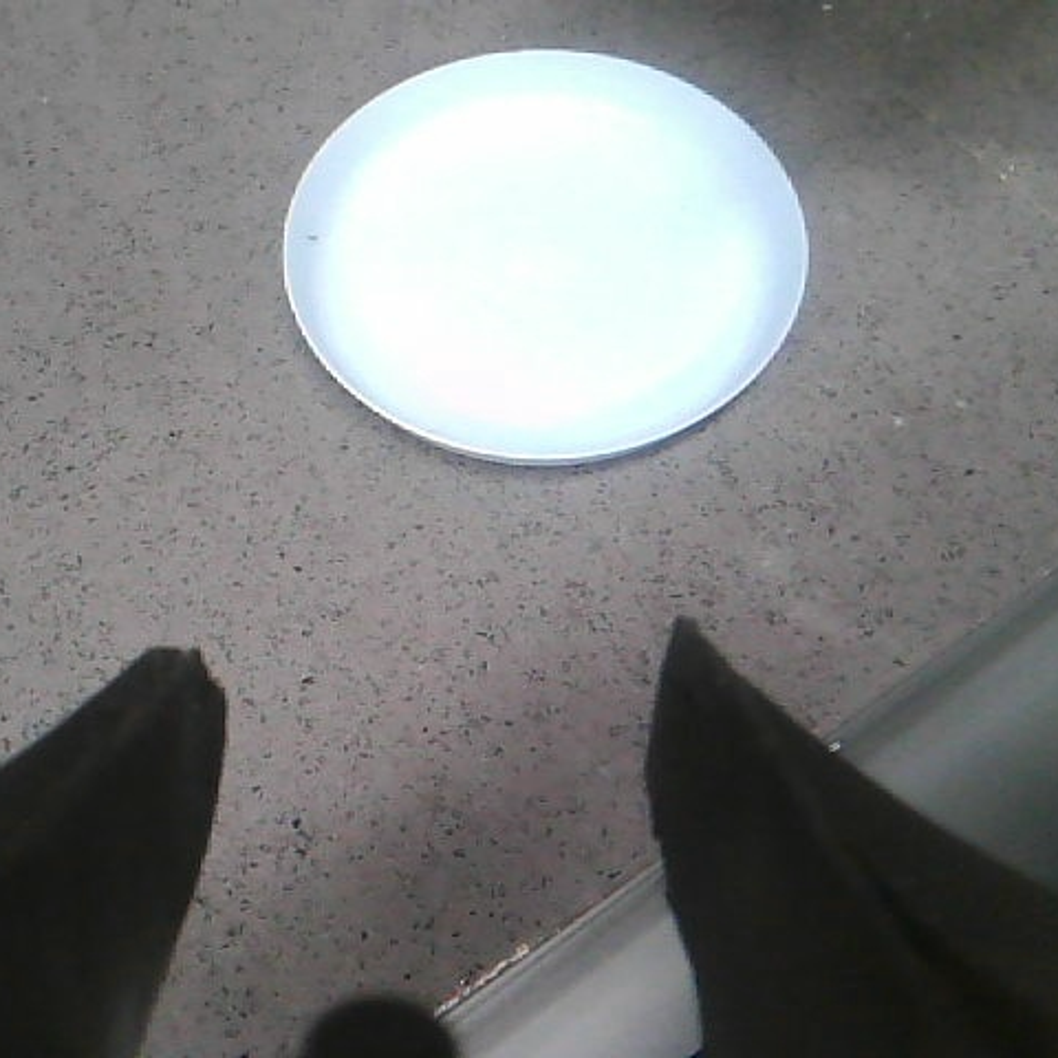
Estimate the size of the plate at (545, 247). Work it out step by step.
Actual size: about 18.1 cm
Edge pixels: (285, 256), (805, 256)
Size in pixels = 805 - 285 = 520 px
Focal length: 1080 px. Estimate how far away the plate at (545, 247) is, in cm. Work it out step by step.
Depth = focal length * actual size / size in pixels = 1080 * 18.1 / 520 = 37.6 cm
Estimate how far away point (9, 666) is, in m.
0.34
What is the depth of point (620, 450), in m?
0.34
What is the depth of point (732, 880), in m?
0.10
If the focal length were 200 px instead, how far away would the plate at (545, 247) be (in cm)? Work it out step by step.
Depth = focal length * actual size / size in pixels = 200 * 18.1 / 520 = 7.0 cm
